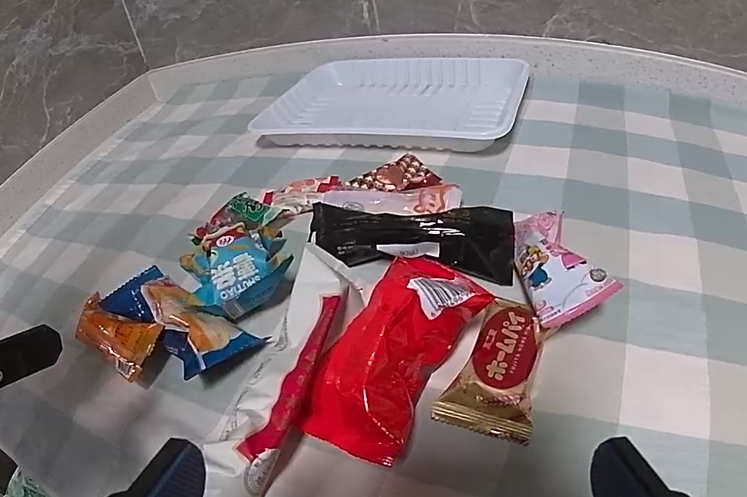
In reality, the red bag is 5 centimeters wide.
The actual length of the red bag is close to 11 centimeters.
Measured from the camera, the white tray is 48 centimeters away.
